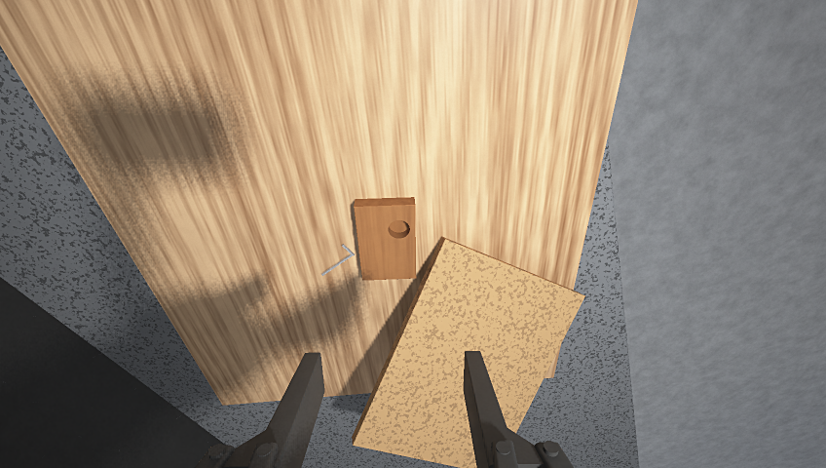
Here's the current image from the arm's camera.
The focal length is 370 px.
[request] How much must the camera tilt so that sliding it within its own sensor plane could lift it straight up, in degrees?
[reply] Approximately 56°.
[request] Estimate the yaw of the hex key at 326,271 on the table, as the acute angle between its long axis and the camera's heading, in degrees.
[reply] Approximately 57°.
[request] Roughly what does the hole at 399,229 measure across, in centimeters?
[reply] Approximately 2.0 cm.
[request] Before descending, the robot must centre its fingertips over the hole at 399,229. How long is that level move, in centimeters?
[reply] Approximately 3.7 cm.
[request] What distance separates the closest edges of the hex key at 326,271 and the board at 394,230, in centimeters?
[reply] Approximately 0.6 cm.
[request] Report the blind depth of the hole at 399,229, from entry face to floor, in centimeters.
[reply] Approximately 1.0 cm.
